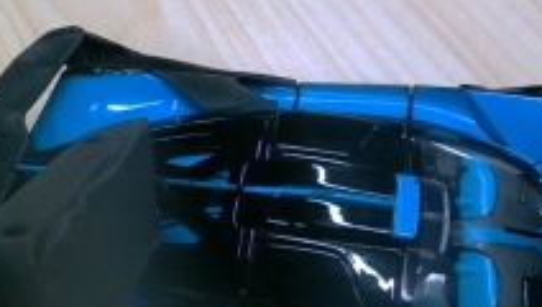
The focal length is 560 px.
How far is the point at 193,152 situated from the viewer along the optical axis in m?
0.108

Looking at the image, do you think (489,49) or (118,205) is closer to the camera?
(118,205)

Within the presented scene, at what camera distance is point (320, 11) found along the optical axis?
0.520 feet

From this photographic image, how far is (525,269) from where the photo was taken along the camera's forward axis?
9.4cm

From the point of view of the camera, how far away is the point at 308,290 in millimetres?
93

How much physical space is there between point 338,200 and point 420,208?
0.014m

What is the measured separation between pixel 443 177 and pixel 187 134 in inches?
1.97

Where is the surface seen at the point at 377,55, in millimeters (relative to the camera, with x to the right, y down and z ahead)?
(29, -27, 149)

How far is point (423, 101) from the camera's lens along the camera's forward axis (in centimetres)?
11.1

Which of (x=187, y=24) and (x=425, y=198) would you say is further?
(x=187, y=24)

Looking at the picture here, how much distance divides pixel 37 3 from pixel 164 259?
122 millimetres

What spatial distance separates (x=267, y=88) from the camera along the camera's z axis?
0.117 m

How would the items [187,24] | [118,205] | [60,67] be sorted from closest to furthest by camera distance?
[118,205] < [60,67] < [187,24]

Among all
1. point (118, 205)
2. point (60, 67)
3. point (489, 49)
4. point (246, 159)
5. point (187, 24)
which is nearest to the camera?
point (118, 205)

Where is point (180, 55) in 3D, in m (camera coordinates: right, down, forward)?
(-0.025, -0.028, 0.160)

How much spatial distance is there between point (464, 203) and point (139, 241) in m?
0.056

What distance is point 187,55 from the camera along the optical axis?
0.524ft

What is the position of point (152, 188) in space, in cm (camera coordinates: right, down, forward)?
(-1.9, 0.5, 9.1)

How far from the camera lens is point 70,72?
0.122m

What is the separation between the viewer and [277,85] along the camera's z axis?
0.390ft

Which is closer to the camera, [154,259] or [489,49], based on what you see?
[154,259]

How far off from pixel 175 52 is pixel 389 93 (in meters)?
0.072

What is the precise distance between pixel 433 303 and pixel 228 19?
4.08 inches
